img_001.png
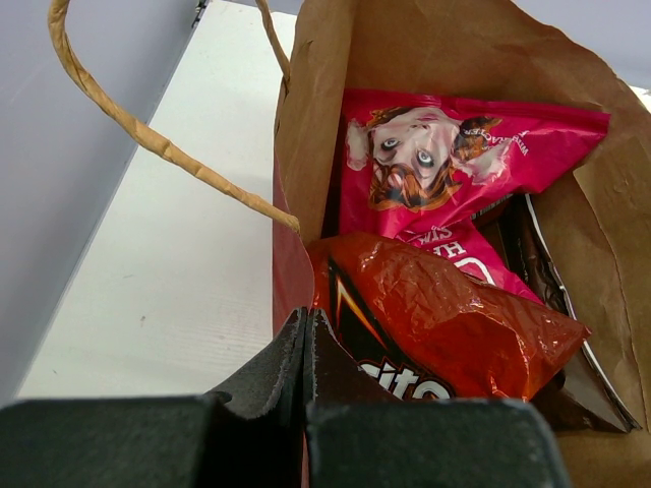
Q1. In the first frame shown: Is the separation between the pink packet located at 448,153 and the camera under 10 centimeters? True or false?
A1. False

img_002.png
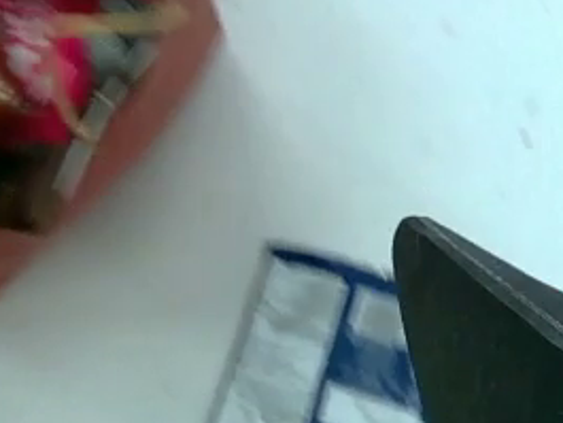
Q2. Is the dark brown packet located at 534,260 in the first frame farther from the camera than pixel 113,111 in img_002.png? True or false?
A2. False

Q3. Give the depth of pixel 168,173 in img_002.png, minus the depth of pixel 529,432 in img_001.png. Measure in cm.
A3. 58.0

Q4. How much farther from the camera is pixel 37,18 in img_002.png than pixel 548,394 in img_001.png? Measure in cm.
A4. 20.9

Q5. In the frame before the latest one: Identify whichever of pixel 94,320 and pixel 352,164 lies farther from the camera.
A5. pixel 94,320

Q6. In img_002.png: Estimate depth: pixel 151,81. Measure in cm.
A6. 43.8

